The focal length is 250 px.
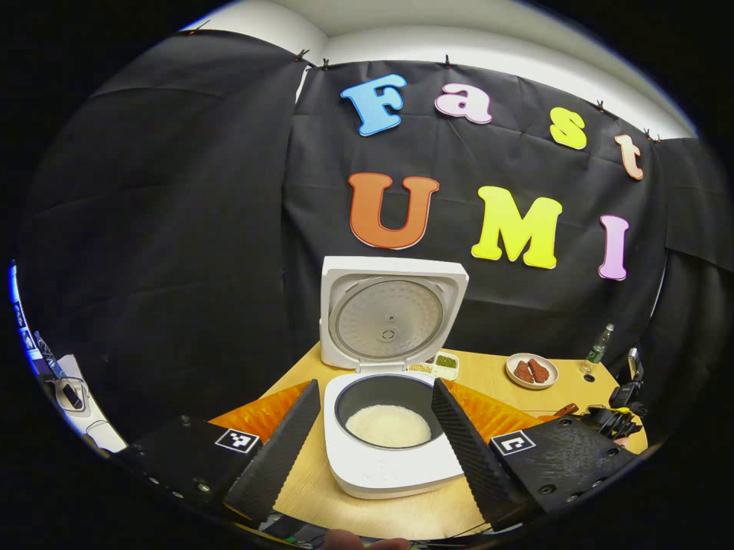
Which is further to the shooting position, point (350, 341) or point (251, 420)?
point (350, 341)

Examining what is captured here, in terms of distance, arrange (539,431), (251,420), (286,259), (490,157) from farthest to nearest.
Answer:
(286,259) → (490,157) → (251,420) → (539,431)

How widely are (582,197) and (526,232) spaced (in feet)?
1.012

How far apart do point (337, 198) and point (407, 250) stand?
316 mm

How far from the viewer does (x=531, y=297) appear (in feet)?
2.376

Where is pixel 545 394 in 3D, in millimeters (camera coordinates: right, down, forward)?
(483, 376, 457)

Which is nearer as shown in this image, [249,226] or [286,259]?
[249,226]

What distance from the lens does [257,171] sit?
673 millimetres

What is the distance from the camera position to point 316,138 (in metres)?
0.756

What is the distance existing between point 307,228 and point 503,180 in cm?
71.1

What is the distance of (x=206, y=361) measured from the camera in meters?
0.626

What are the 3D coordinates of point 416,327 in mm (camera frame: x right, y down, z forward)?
(84, 102, 404)

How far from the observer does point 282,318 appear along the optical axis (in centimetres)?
88.8

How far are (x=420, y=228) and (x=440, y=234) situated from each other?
0.240 ft

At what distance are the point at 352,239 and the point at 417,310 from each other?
0.517 metres

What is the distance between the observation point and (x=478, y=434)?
0.239ft

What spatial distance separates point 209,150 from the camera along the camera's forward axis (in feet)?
1.660

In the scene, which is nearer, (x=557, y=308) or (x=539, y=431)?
(x=539, y=431)

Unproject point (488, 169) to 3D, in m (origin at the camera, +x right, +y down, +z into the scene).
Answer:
(0.405, -0.413, 0.680)

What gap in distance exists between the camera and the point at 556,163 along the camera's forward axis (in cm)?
58.4

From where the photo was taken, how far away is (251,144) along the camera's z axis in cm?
61.9

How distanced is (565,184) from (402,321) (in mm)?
818

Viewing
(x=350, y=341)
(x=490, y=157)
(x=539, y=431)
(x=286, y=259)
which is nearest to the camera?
(x=539, y=431)
